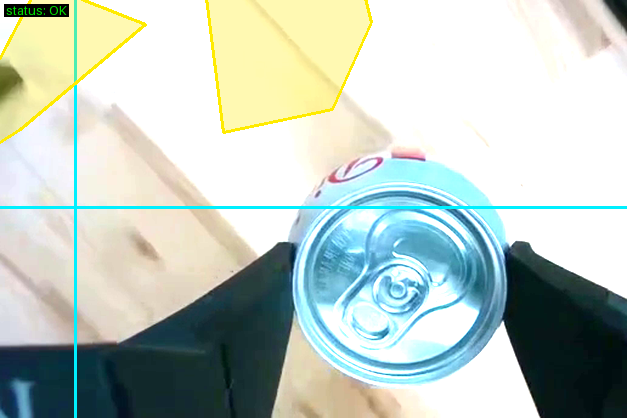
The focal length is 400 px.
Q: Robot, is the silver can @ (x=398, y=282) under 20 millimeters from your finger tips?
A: yes
